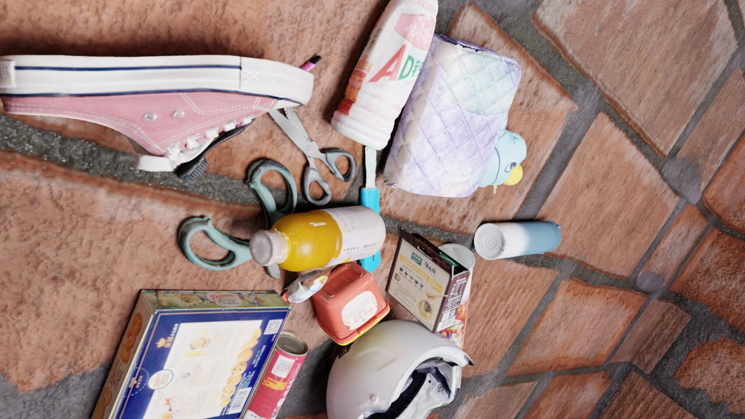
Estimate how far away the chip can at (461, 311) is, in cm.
92.2
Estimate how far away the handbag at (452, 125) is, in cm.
68.0
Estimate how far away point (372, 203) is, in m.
0.708
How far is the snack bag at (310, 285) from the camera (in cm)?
67.2
